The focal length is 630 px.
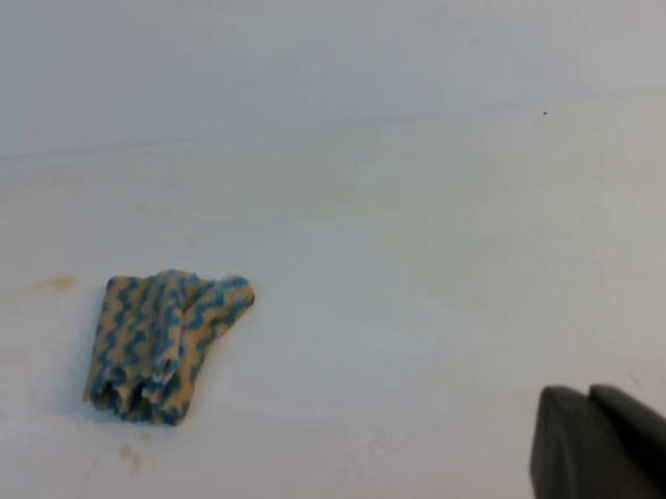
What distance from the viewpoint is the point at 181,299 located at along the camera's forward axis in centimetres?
26.6

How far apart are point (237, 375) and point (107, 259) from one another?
0.351 ft

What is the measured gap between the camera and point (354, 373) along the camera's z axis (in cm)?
25.3

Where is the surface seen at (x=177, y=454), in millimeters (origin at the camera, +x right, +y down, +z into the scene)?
(-52, 67, 230)

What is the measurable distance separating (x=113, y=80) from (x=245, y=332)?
19.8 cm

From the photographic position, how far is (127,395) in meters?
0.239

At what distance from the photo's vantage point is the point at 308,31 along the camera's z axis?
1.236ft

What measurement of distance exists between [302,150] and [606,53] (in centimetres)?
19.2

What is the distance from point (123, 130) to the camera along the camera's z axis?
1.295 ft

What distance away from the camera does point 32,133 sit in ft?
1.286

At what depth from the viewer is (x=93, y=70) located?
37.8 centimetres

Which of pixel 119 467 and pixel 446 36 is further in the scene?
pixel 446 36

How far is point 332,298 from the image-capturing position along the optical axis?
0.288m

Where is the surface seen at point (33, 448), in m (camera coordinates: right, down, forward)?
(-0.106, 0.067, 0.235)

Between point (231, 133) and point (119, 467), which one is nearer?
point (119, 467)

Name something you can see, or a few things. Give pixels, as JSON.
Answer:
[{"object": "rag", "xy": [161, 344]}]

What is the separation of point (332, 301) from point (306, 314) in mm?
14
